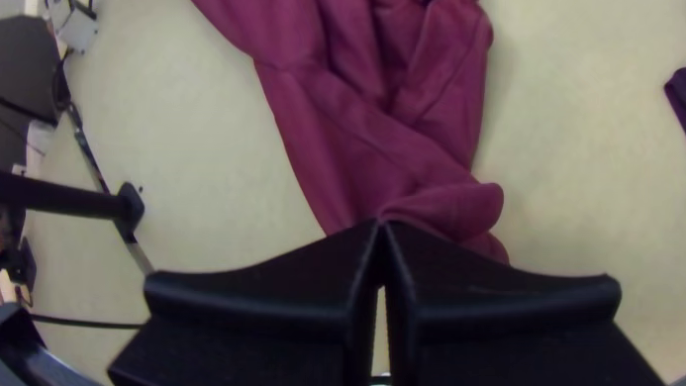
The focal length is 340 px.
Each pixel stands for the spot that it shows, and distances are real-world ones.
Input: need distance point (473,58) to point (133,167)
Output: 14.2 inches.
Input: Give me the depth of point (501,16).
Output: 9.6 inches.
Input: How far away does point (486,176) sit from the point where this was shot?
Output: 9.4 inches.
Input: What is the distance between point (632,330) and point (586,238), measured point to point?
Output: 4.0 inches.
Input: Compute the depth of point (586,238) in camera coordinates.
Output: 8.4 inches.
Input: Point (147,271) and point (473,58): which is further from the camera?
Output: Point (147,271).
Input: How far does the camera sit from point (133,167)?
Output: 13.1 inches.
Input: Please estimate how far point (486,176) lies from point (501,16).
Output: 5.7 inches.
